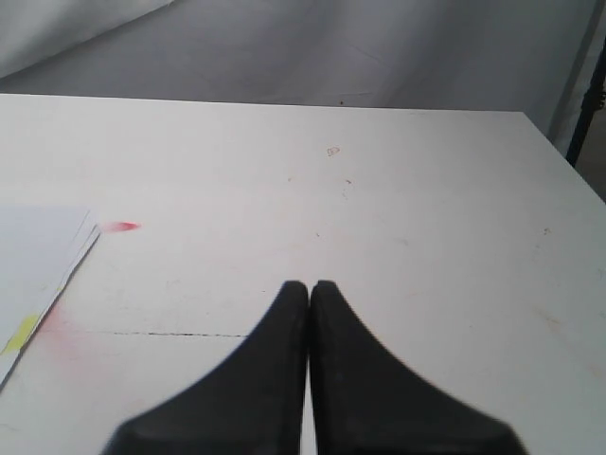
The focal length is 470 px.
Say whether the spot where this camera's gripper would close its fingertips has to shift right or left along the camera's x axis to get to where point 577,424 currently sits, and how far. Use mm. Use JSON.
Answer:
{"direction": "right", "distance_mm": 164}

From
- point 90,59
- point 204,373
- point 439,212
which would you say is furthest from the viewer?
point 90,59

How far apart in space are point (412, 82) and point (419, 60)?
42 mm

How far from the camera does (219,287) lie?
36.1 centimetres

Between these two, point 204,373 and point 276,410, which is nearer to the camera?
point 276,410

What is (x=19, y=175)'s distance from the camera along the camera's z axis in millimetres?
474

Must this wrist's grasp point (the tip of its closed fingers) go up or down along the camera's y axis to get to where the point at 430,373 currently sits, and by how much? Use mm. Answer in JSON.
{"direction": "down", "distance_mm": 75}

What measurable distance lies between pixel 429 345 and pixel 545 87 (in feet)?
2.317

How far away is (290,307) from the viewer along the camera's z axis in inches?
3.92

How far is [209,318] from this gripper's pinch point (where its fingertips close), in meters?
0.232

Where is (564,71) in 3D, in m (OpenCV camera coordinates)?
(0.464, -0.240, 0.833)

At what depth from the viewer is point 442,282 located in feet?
1.236

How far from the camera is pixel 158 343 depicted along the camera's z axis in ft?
1.043

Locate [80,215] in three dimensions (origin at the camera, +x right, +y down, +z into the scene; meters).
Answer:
(-0.198, 0.007, 0.422)

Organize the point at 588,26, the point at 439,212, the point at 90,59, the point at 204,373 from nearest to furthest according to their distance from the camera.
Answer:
the point at 204,373
the point at 439,212
the point at 588,26
the point at 90,59

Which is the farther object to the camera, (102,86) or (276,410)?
(102,86)

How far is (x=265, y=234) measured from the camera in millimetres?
415

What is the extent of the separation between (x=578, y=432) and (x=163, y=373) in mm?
254

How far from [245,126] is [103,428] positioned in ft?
1.284

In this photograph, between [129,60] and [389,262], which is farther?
[129,60]

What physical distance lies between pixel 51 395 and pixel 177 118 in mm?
384

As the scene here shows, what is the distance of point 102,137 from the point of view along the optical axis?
54.5cm

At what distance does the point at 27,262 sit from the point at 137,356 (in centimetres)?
13.8

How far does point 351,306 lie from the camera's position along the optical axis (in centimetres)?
35.2

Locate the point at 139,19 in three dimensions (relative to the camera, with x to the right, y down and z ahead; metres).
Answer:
(-0.285, -0.330, 0.826)

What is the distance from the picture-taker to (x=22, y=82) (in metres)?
0.900

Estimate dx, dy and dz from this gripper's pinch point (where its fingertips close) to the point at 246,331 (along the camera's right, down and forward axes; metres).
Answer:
(-0.041, 0.053, 0.209)
